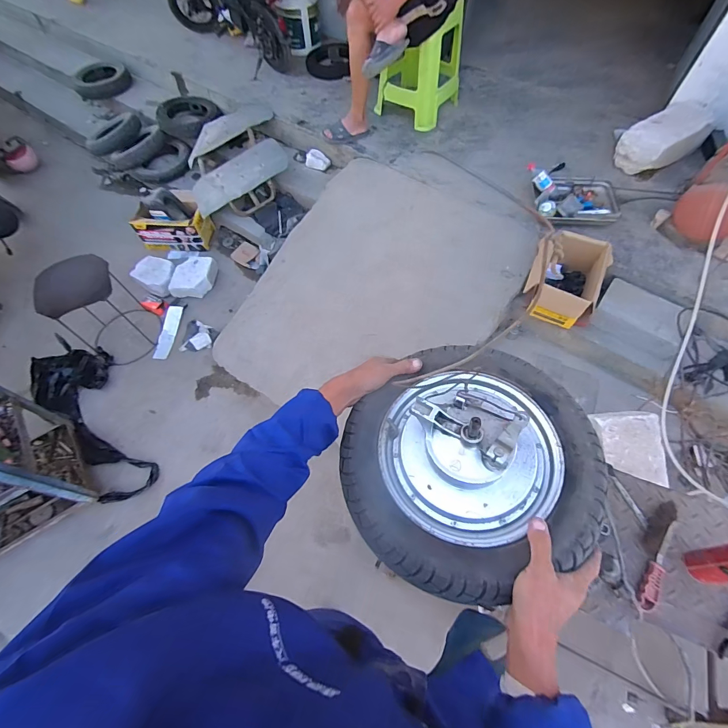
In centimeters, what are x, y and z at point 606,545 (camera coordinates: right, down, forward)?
(51.3, 38.2, 77.1)

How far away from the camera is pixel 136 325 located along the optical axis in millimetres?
2045

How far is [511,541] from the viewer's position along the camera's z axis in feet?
1.595

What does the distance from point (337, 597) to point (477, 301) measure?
4.581 feet

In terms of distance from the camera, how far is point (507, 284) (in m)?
1.722

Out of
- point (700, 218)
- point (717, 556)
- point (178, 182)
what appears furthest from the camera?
point (178, 182)

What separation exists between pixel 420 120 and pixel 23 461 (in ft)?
8.263

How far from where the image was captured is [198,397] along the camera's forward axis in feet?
6.118

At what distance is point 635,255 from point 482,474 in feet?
5.577

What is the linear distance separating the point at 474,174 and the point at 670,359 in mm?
1242

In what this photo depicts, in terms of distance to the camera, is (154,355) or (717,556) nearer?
(717,556)

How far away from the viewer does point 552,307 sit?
152.1 cm

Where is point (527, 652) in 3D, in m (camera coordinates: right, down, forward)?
(0.182, 0.321, 0.405)

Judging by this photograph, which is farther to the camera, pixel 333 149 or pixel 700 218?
pixel 333 149

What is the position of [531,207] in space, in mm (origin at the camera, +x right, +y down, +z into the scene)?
(780, -732, 1702)

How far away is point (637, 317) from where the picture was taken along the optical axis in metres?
1.548

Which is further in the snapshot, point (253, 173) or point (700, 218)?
point (253, 173)

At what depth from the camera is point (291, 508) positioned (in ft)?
4.796

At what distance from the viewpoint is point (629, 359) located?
1575 mm

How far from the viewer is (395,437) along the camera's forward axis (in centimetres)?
60.2

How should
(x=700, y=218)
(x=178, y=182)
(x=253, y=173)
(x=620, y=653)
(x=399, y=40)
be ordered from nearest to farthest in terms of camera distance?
(x=620, y=653), (x=700, y=218), (x=399, y=40), (x=253, y=173), (x=178, y=182)

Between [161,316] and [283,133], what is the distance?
1391mm

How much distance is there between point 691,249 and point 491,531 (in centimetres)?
184.2
